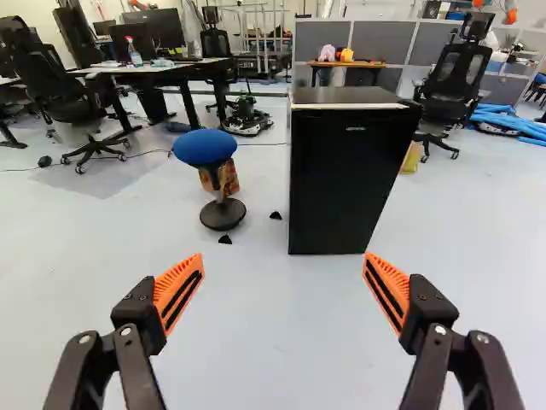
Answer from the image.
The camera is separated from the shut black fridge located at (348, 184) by 0.883 metres.
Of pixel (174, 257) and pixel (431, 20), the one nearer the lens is pixel (174, 257).
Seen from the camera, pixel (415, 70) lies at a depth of 2.910 metres.
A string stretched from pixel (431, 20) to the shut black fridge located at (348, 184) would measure 3.310 metres.
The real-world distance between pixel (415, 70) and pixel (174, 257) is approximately 3.863 metres.
